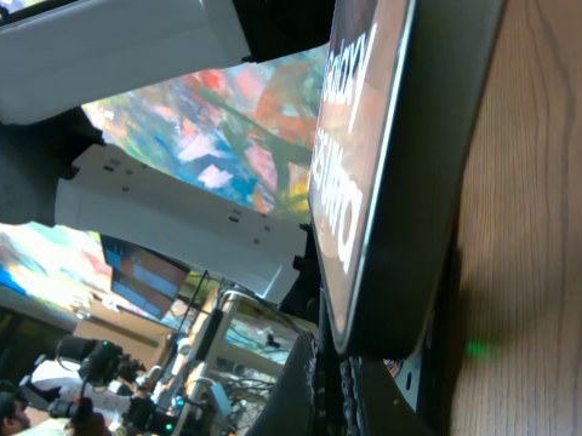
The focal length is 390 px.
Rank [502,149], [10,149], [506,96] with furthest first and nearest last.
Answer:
1. [506,96]
2. [502,149]
3. [10,149]

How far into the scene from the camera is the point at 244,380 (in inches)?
63.24

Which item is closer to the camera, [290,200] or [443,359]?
[443,359]

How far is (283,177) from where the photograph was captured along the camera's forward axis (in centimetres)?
123.1

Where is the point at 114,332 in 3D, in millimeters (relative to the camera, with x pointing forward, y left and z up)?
(3475, 1498, -979)

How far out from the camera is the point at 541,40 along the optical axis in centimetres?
45.8

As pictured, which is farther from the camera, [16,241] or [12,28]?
[16,241]

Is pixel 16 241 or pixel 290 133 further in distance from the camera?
pixel 16 241

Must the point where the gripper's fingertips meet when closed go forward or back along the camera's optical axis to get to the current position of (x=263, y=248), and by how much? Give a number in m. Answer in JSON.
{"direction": "forward", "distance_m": 0.232}

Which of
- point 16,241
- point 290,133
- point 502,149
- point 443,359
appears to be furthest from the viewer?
point 16,241

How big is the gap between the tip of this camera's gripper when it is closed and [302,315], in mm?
240

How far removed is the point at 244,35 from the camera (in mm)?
214

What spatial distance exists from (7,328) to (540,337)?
485.2cm

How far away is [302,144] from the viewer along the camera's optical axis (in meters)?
1.091

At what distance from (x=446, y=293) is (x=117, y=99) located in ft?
3.610

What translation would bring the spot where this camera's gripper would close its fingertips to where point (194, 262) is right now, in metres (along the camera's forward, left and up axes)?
(0.234, 0.085, -0.002)

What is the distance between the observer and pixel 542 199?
342 mm

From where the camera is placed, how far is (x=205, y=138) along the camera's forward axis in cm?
119.0

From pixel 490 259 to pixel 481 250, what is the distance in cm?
1.9

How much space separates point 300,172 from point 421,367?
0.889 m

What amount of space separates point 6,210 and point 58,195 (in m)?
0.035

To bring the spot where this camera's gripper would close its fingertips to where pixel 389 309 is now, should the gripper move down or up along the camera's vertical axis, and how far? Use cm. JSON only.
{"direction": "up", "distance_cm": 2.2}

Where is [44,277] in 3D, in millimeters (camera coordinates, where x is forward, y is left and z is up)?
(3125, 1867, -456)

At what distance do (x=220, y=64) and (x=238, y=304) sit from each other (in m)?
1.351

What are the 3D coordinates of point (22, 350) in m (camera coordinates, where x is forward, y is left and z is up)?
(3.999, 2.591, -1.287)

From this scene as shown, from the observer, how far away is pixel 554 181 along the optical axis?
0.339 meters

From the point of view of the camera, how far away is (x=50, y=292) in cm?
339.6
